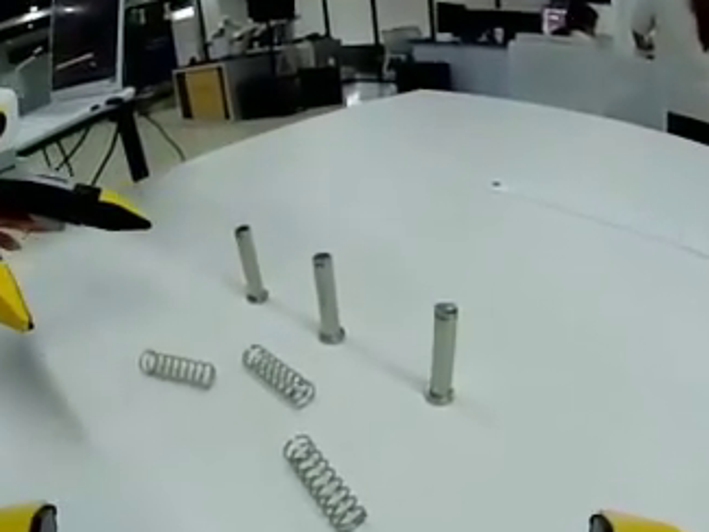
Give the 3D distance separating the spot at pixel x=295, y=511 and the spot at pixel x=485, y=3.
576.0 centimeters
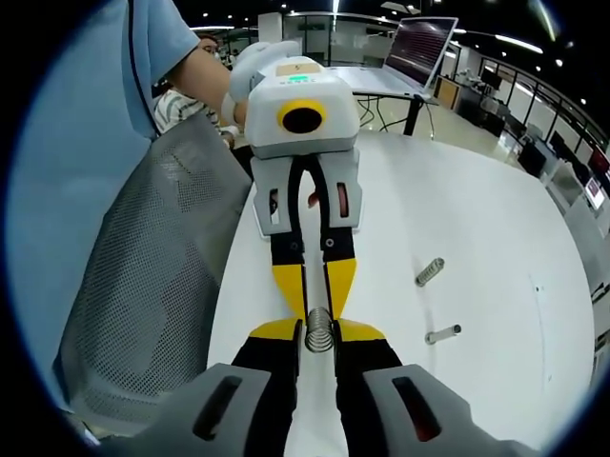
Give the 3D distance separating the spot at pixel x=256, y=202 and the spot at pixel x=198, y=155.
21.1 centimeters
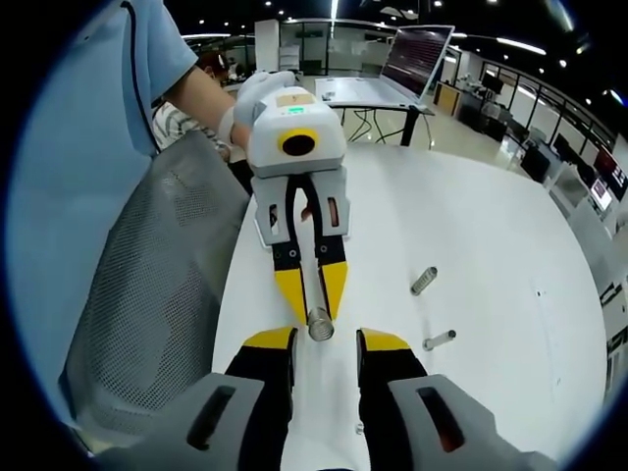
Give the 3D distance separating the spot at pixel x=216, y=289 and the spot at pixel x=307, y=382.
18.9 centimeters
